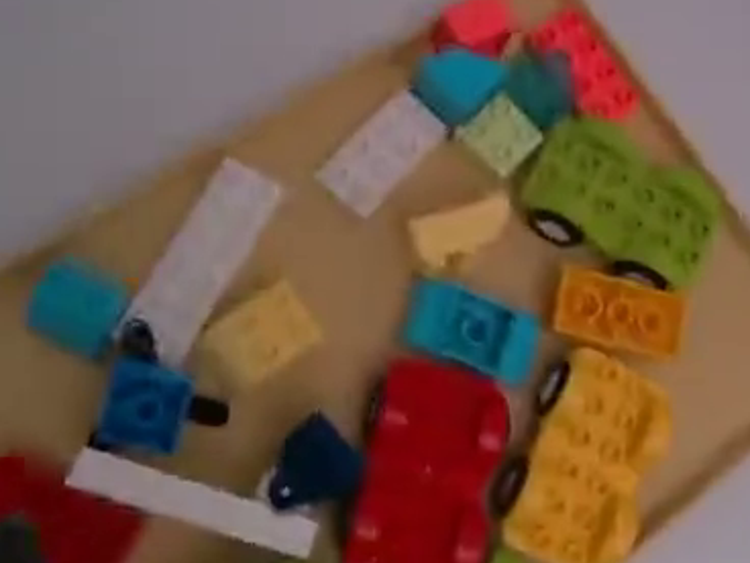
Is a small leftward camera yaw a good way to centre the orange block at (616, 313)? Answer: no
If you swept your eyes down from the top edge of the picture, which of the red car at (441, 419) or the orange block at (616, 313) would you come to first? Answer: the orange block
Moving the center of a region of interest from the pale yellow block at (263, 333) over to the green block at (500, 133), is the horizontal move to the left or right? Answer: right
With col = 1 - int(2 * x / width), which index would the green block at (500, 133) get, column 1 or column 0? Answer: column 0
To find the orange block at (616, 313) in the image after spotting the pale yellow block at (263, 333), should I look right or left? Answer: right
